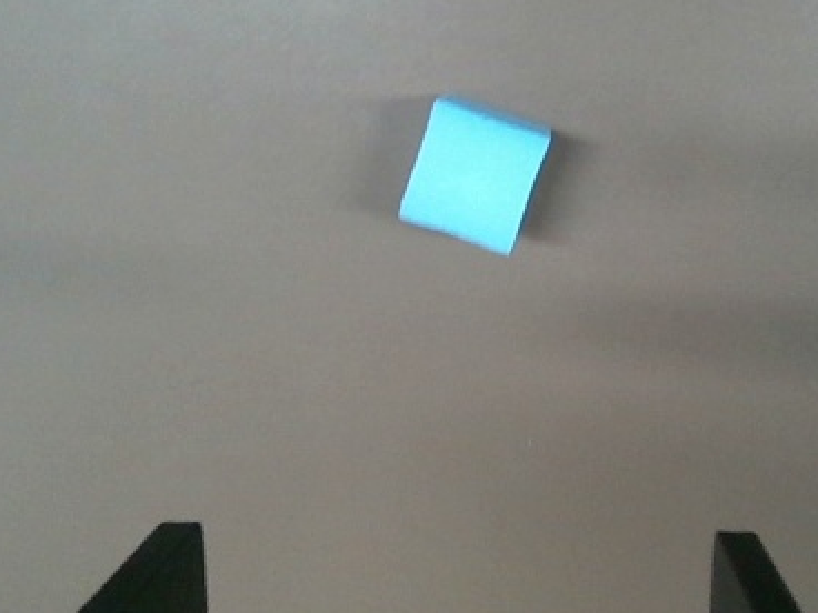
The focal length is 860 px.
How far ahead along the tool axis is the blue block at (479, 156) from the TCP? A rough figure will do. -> 26 cm.
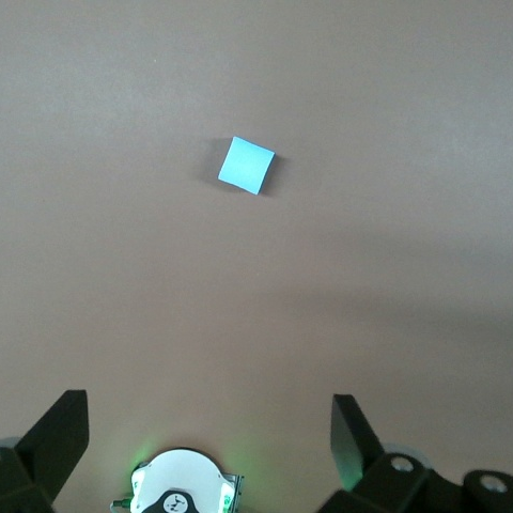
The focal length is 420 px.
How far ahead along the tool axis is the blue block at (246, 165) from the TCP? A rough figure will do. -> 41 cm.
